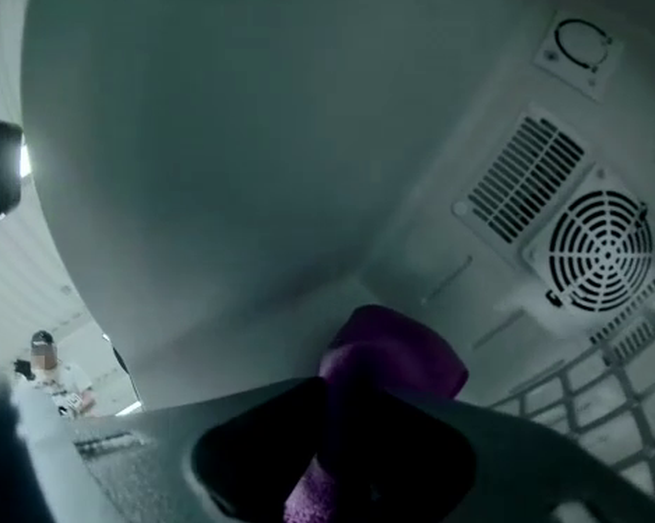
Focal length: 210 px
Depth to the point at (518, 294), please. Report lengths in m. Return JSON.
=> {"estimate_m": 0.122}
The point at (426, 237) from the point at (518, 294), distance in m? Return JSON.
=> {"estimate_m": 0.086}
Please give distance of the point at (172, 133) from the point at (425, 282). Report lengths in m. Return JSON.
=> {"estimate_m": 0.191}
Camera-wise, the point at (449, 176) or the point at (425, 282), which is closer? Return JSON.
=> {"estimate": "point at (449, 176)"}
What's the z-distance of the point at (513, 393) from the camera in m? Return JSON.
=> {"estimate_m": 0.127}
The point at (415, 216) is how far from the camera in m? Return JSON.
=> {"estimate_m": 0.167}
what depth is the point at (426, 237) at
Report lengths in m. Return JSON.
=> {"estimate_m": 0.165}
